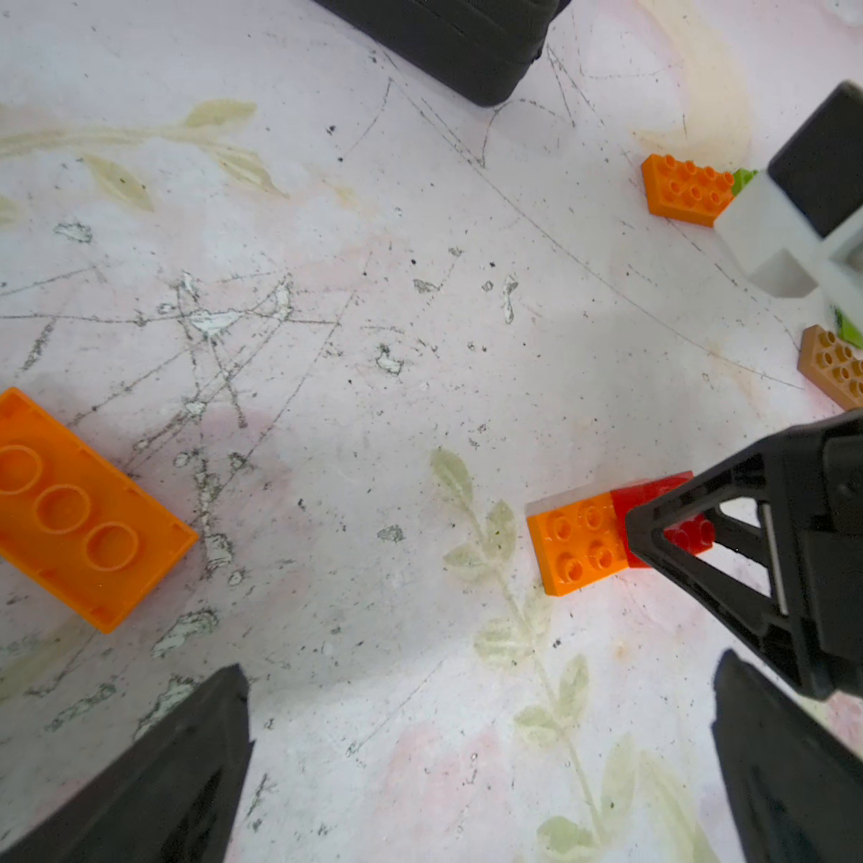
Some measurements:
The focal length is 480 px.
Which way should the end effector shift to line up with the orange brick located at 12,477, left or right? Reply in plain English.
=> For the orange brick located at 12,477, it's left.
What's the camera depth reading for the orange brick located at 12,477? Round it. Reply in plain English.
=> Looks like 0.13 metres.
wrist view, fingers at the orange brick located at 12,477, up or down? Reply in plain English.
=> Shift up.
